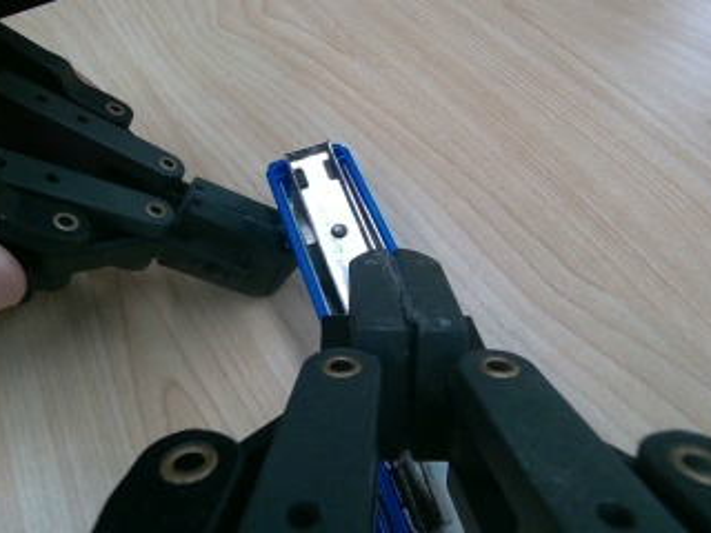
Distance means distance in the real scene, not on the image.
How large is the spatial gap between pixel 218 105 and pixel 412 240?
11.4 centimetres

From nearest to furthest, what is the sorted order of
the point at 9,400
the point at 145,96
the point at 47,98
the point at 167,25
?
the point at 47,98, the point at 9,400, the point at 145,96, the point at 167,25

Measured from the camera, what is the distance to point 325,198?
5.01 inches

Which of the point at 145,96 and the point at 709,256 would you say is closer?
the point at 709,256

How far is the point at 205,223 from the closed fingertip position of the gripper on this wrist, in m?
0.05

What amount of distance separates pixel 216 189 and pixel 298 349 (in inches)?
2.11

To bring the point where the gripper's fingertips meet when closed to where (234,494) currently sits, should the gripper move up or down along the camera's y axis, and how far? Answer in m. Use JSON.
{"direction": "down", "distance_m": 0.019}

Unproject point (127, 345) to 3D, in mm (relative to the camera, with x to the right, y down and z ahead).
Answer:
(-73, 25, 153)

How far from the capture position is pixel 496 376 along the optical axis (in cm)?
7.0

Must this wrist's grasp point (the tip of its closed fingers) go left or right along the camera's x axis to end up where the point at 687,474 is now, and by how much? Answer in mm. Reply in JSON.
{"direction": "right", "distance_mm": 29}

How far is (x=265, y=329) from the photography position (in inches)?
6.05

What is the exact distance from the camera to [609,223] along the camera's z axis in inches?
6.65

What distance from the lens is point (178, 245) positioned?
12.7 cm

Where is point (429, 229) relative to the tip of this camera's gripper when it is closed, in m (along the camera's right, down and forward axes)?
(0.018, -0.019, 0.059)

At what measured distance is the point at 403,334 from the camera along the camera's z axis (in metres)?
0.08

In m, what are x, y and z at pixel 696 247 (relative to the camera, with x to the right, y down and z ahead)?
(0.114, -0.006, 0.161)

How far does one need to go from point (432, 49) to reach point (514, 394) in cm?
20.7

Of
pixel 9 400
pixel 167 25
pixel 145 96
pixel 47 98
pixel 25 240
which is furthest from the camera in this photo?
pixel 167 25

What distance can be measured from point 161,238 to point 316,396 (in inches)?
3.05

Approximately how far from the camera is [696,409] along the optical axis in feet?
0.43

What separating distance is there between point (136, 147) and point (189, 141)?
3.11 inches

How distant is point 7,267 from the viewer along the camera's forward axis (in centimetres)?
9.9

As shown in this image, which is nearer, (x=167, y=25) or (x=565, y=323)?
(x=565, y=323)

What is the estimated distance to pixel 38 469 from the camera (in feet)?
0.44

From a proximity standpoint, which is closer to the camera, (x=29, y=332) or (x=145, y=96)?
(x=29, y=332)

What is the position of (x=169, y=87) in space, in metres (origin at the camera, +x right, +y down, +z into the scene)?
(-0.088, -0.085, 0.227)

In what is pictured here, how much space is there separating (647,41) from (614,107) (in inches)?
2.16
